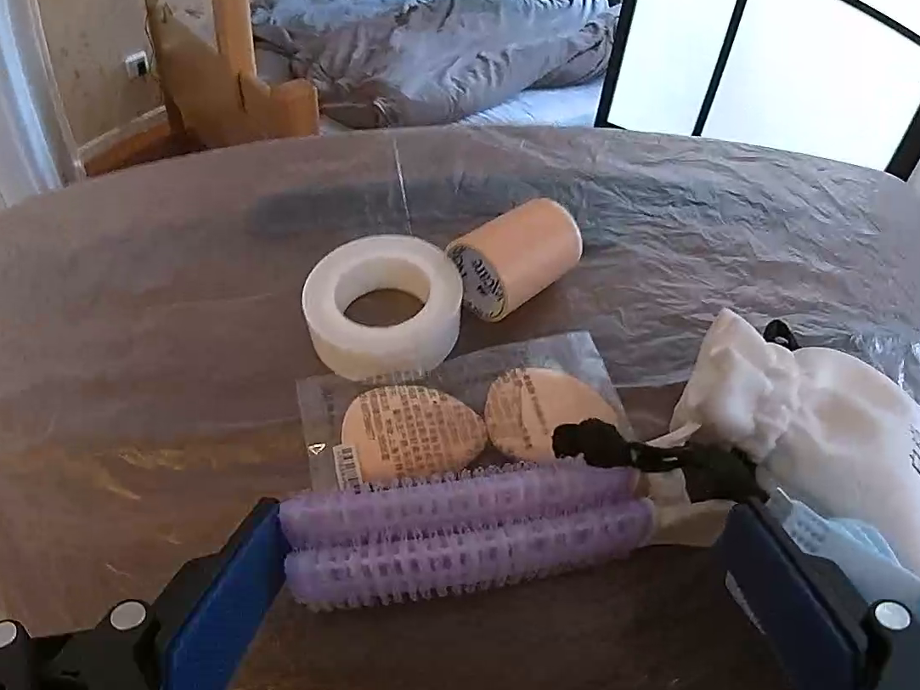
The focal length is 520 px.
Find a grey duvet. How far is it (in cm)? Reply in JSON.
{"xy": [405, 50], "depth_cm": 108.6}
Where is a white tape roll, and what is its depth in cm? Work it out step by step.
Pixel: (367, 264)
Edges: (305, 317), (462, 294)
Size in pixels = √((462 - 305)² + (317 - 294)²) = 159 px
Actual size ≈ 5.0 cm
Depth = focal length × actual size / size in pixels = 520 × 5.0 / 159 = 16.4 cm
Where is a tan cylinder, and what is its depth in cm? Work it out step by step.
Pixel: (527, 249)
Edges: (495, 219), (538, 293)
Size in pixels = √((538 - 495)² + (293 - 219)²) = 86 px
Actual size ≈ 2.8 cm
Depth = focal length × actual size / size in pixels = 520 × 2.8 / 86 = 16.9 cm
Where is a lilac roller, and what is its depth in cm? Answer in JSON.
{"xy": [448, 563], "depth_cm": 10.7}
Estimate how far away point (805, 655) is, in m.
0.07
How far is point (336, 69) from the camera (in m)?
1.07
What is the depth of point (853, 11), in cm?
66.9
